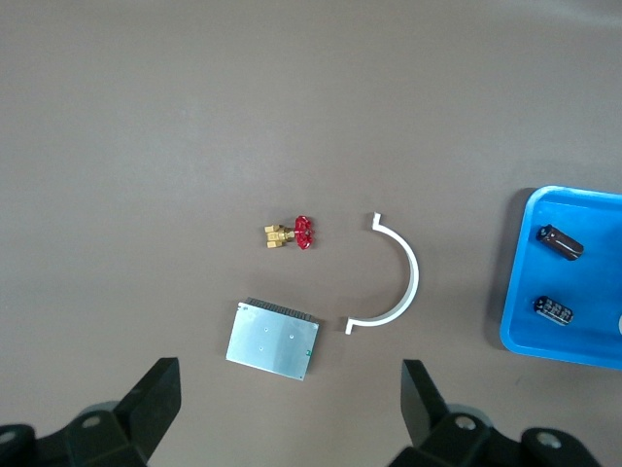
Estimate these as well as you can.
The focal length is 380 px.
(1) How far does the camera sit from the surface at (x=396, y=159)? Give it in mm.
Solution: 591 mm
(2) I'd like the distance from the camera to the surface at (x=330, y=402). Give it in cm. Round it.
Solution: 64 cm
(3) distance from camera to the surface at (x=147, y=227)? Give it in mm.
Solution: 625 mm
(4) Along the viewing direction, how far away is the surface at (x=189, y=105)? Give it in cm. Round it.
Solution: 60 cm
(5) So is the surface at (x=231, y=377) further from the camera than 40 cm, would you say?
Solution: yes
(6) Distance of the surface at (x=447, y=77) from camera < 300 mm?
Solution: no
